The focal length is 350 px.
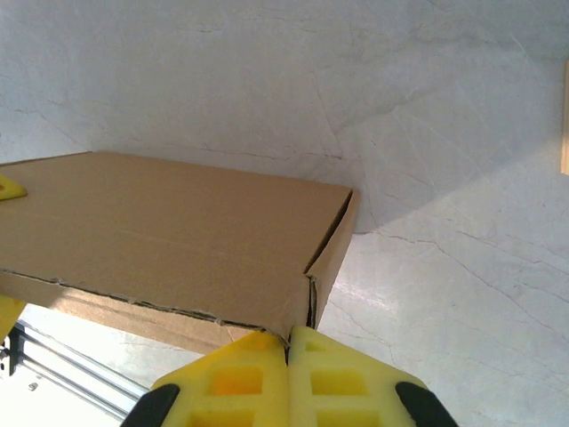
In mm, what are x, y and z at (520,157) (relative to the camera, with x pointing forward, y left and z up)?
(201, -140, 33)

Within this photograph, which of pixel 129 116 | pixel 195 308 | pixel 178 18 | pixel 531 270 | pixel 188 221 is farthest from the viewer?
pixel 129 116

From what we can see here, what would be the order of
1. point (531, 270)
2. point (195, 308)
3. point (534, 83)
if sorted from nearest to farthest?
point (195, 308)
point (534, 83)
point (531, 270)

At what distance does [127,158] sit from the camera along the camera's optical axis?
27.5cm

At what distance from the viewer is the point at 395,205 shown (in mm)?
230

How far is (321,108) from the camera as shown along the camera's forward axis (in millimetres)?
228

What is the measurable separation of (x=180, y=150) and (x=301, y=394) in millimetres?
236

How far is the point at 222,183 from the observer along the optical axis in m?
0.232

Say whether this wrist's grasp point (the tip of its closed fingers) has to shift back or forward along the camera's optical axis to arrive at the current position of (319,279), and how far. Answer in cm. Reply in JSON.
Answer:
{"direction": "forward", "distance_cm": 3.2}

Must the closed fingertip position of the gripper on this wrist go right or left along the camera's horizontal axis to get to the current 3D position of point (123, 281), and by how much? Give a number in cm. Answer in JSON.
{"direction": "left", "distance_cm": 5.2}

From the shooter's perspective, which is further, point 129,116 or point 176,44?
point 129,116

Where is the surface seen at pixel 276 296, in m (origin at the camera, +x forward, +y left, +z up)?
(0.105, 0.001, -0.025)

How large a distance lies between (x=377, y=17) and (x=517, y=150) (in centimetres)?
11.3

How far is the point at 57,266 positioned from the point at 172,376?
0.246 feet

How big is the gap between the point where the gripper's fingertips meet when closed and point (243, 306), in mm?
17

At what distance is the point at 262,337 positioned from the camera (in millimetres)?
83

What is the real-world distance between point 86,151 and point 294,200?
0.198m

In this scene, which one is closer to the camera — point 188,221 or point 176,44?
point 188,221

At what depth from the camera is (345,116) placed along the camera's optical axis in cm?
22.5

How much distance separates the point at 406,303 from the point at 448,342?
39mm

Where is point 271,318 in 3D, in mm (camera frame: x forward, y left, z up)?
(95, 2, -28)

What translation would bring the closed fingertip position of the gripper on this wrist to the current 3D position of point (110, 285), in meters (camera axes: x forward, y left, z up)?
(0.016, 0.055, 0.013)

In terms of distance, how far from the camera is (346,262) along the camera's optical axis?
251mm

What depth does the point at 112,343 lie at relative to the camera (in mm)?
347

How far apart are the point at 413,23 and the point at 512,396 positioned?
9.97 inches

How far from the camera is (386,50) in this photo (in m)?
0.208

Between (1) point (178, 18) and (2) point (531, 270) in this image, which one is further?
(1) point (178, 18)
